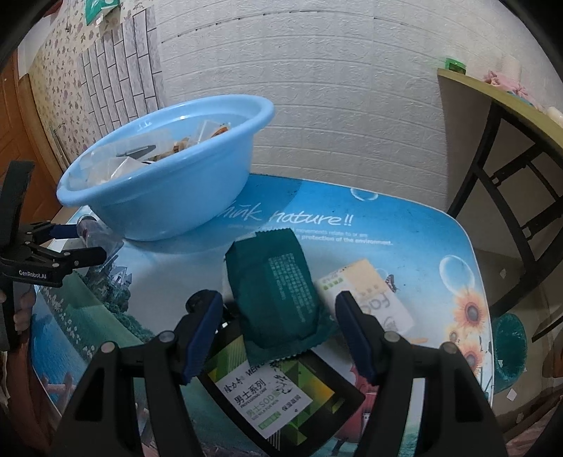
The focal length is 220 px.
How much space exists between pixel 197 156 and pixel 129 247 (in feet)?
0.481

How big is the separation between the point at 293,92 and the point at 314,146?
0.190 m

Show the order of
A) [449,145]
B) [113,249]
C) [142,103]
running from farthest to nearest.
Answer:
[142,103]
[449,145]
[113,249]

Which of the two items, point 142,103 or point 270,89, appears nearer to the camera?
point 270,89

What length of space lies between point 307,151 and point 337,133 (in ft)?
0.404

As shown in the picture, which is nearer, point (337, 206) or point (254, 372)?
point (254, 372)

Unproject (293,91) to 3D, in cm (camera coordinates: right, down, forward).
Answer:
(4.2, -42.8, 53.2)

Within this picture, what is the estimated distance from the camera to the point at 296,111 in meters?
0.578

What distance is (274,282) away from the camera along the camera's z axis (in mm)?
113

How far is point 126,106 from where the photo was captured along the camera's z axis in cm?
64.4

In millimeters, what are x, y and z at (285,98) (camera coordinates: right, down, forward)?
(19, -417, 554)

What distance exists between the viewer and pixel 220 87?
1.830 feet

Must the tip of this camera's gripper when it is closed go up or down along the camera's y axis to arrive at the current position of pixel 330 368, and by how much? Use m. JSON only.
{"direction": "down", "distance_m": 0.034}

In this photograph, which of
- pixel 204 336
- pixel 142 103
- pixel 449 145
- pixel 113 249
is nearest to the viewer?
pixel 204 336

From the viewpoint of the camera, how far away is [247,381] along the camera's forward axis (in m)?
0.094

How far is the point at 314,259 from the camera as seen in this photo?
6.96 inches

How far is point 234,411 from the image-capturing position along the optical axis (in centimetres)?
8.3

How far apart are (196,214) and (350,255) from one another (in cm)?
13.7

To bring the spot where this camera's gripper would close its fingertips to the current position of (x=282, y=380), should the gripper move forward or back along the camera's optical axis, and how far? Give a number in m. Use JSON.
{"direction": "back", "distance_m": 0.035}

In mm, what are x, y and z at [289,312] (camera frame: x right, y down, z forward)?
(5, 40, 109)

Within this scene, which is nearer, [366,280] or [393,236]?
[366,280]

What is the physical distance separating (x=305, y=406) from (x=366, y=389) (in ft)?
0.157

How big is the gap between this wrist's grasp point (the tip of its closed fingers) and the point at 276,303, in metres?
0.018

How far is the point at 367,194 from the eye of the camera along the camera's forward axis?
0.238 m

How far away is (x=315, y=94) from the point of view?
1.711ft

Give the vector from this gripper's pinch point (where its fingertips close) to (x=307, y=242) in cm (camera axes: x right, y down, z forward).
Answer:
(2.4, -3.2, 6.0)
